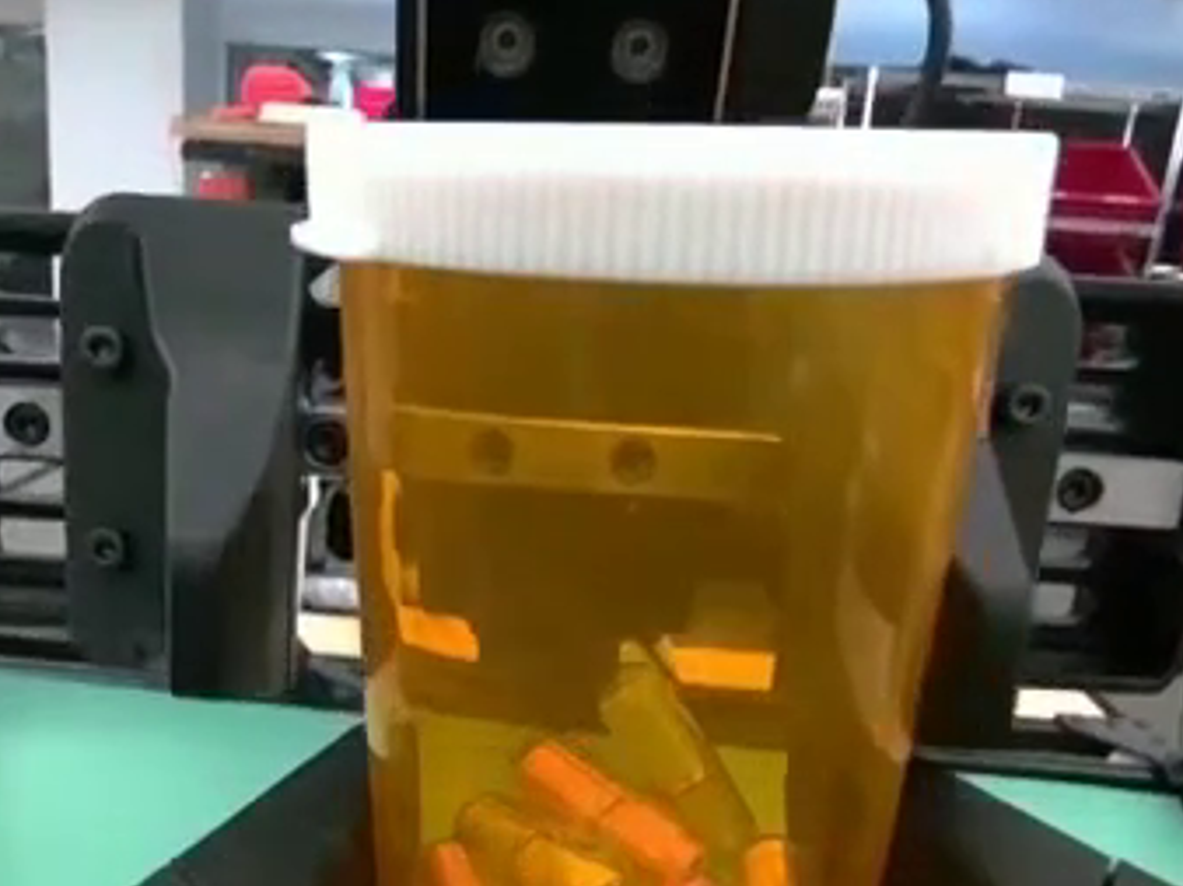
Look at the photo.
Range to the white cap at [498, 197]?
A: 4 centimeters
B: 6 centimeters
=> B
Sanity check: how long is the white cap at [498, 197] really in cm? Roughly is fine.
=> 4 centimeters.
